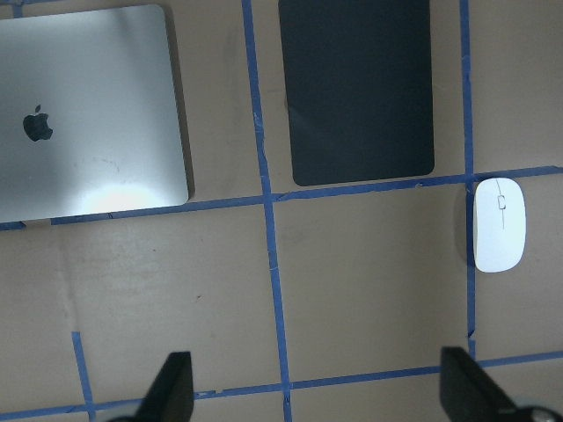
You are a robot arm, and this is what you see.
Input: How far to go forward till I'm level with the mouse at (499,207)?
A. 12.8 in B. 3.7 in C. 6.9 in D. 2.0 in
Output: A. 12.8 in
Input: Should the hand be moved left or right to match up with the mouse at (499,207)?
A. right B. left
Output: A. right
